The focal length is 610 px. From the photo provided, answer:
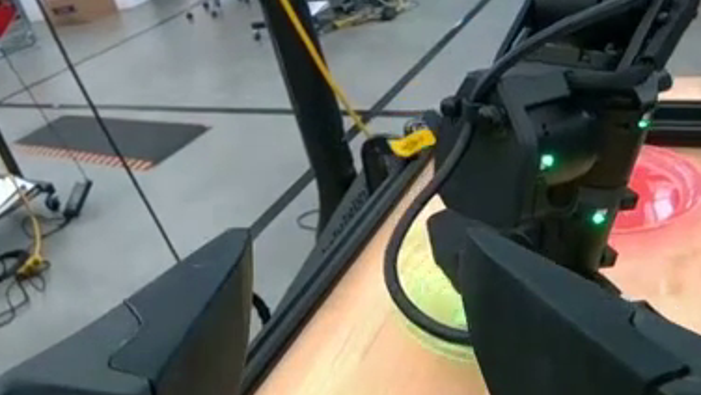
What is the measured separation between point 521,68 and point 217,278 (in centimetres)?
27.3

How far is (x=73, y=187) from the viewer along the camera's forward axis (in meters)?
3.007

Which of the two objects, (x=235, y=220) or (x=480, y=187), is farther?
(x=235, y=220)

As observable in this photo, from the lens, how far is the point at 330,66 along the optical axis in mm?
3756

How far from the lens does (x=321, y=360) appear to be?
487 millimetres

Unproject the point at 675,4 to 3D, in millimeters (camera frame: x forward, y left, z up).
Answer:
(299, -158, 95)

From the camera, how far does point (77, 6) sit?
6091mm

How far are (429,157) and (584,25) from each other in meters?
0.423

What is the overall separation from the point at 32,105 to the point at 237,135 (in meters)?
2.230

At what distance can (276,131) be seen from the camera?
310.8cm

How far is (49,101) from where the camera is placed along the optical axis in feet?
14.499

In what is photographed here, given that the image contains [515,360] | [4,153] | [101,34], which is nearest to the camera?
[515,360]

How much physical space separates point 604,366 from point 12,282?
275.4cm

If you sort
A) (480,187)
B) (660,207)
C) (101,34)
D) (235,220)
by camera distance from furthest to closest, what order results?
(101,34)
(235,220)
(660,207)
(480,187)

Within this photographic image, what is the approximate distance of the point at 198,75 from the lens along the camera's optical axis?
13.875 feet

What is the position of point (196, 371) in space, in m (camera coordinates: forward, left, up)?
(0.070, 0.018, -0.020)

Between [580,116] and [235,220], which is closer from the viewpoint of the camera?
[580,116]

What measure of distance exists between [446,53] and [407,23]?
755 millimetres

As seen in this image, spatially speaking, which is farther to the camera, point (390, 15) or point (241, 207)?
point (390, 15)

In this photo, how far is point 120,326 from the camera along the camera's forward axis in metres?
0.067

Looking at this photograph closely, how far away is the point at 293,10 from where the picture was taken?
1.373 metres

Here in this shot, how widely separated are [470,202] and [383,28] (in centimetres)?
402.2

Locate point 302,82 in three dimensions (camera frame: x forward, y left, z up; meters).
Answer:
(1.676, 0.136, 0.323)
